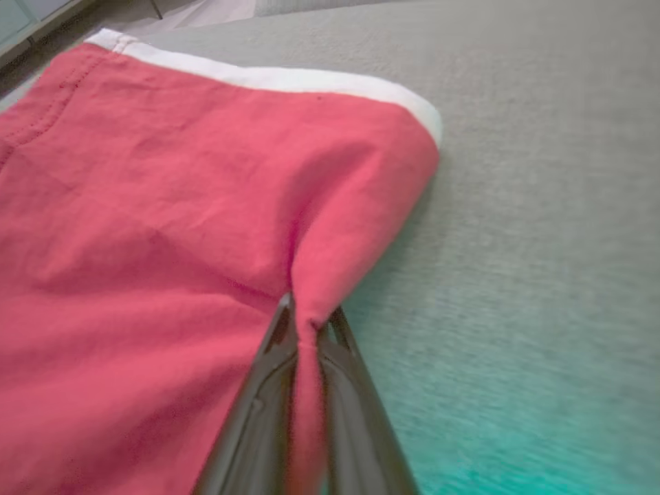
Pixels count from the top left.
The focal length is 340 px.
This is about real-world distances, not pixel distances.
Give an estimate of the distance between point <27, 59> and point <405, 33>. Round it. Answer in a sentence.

distance from point <27, 59> to point <405, 33> is roughly 2.49 meters

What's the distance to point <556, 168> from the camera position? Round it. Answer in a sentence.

In camera coordinates, point <556, 168> has a depth of 0.12 meters.

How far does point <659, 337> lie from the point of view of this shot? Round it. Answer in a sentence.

The range from the camera to point <659, 337> is 0.09 meters.

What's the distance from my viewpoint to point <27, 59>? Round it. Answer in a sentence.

The distance between the lens and point <27, 59> is 1.77 meters.

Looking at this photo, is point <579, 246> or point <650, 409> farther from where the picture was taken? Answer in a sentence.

Looking at point <579, 246> and point <650, 409>, the one further back is point <579, 246>.

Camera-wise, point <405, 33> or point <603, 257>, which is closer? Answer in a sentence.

Weighing point <405, 33> against point <603, 257> for camera distance, the nearer is point <603, 257>.

